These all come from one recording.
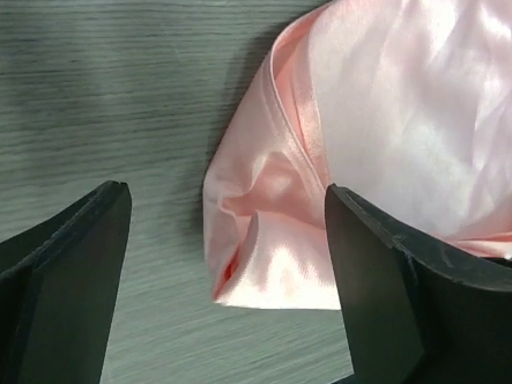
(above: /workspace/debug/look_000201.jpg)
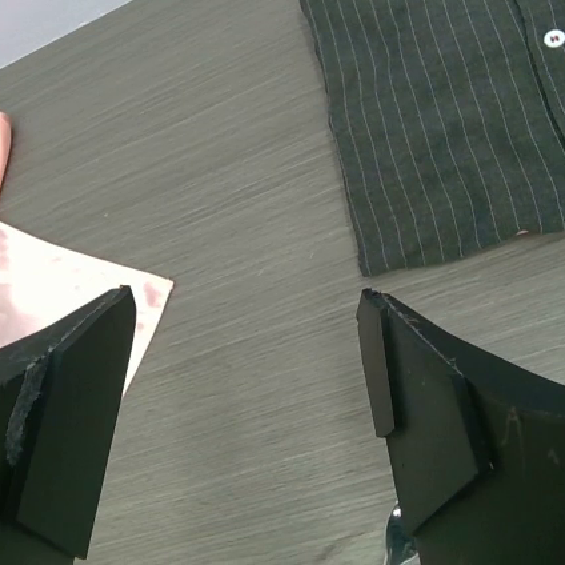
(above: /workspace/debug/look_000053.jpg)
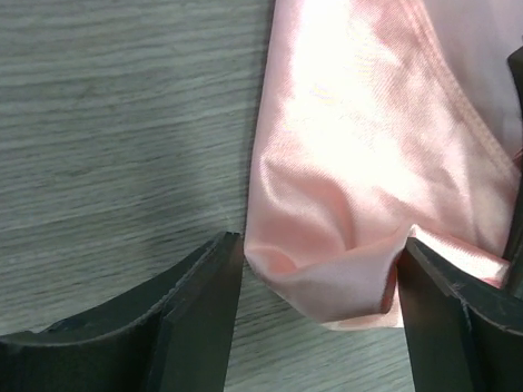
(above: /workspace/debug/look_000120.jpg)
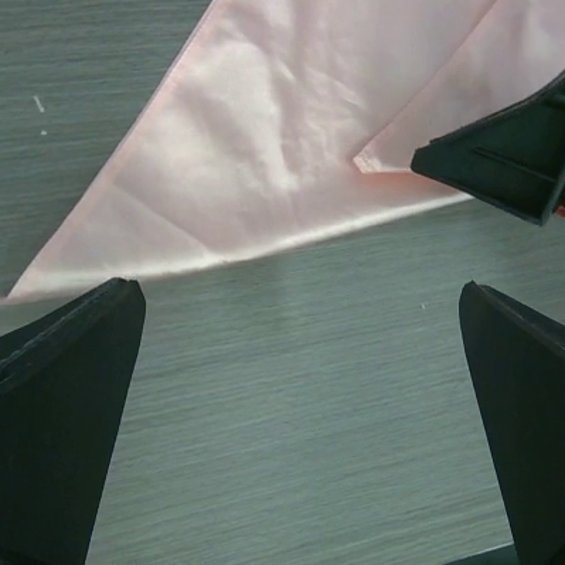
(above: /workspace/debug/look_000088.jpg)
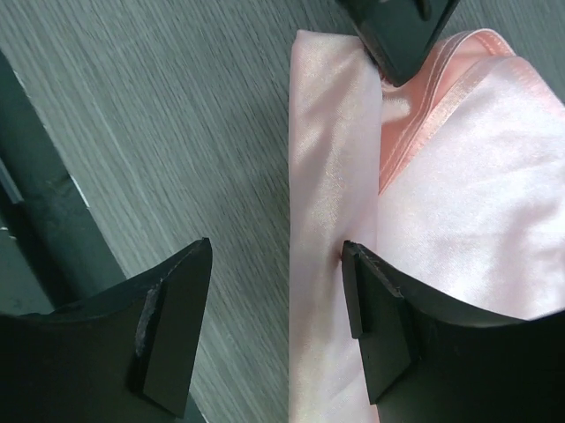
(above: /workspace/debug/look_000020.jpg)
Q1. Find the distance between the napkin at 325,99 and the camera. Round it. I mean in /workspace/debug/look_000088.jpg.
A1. It's 0.37 metres away.

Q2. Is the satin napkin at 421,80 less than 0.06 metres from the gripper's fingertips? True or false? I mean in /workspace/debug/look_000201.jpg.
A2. false

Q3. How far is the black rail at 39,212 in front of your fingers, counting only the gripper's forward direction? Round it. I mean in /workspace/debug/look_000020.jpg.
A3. Something like 0.04 metres.

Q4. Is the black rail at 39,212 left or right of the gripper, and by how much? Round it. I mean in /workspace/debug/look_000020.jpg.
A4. That's 0.13 metres left.

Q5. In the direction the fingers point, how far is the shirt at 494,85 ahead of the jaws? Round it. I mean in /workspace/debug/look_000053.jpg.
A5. 0.20 metres more.

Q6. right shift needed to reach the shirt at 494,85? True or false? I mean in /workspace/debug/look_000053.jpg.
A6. true

